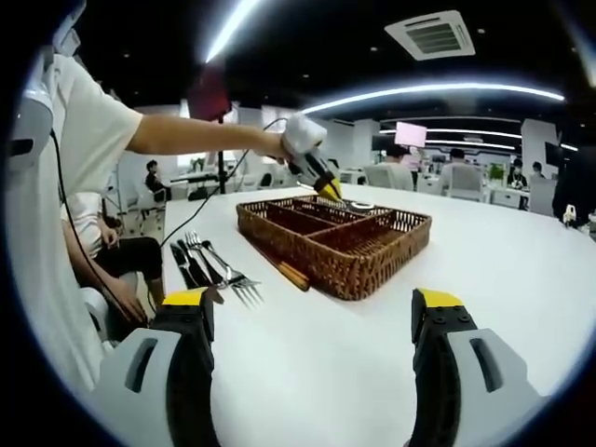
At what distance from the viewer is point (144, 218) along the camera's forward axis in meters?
2.561

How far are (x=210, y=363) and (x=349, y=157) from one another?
19.537 ft

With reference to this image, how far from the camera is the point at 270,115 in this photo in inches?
175.08

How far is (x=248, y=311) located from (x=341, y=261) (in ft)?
0.371

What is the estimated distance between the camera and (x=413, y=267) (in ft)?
0.857

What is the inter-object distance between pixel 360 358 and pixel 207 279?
0.697ft

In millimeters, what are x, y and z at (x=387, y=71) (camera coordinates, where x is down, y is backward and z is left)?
(-2491, -2705, -1444)

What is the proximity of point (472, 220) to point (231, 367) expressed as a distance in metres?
0.739

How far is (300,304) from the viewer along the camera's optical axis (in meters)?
0.200

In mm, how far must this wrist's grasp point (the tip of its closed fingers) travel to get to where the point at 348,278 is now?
78

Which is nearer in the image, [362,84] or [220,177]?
[220,177]

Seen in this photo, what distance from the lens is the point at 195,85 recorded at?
96.6cm

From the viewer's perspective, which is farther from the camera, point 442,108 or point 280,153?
point 442,108

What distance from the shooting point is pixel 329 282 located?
21.6 centimetres

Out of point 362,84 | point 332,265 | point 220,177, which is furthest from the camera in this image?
point 362,84

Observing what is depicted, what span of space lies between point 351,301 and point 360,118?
591.1 cm

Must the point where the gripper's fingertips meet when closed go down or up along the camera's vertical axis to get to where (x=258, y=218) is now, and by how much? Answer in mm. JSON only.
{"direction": "up", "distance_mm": 39}

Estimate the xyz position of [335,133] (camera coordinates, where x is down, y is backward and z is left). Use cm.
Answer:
(-219.1, -540.7, -80.8)

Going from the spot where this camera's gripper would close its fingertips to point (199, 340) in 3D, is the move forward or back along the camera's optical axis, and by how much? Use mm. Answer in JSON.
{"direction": "back", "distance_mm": 65}

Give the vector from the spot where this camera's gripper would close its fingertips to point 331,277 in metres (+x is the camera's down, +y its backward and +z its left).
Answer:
(0.021, -0.083, -0.016)

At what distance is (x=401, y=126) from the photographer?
267.3cm

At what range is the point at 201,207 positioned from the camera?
26.50 inches

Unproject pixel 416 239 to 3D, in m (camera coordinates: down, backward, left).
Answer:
(0.050, -0.281, -0.175)

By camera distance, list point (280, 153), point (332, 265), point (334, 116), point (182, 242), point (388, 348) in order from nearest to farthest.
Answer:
1. point (388, 348)
2. point (332, 265)
3. point (182, 242)
4. point (280, 153)
5. point (334, 116)

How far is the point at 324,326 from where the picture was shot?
16.4 cm

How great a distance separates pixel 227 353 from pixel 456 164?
98.80 inches
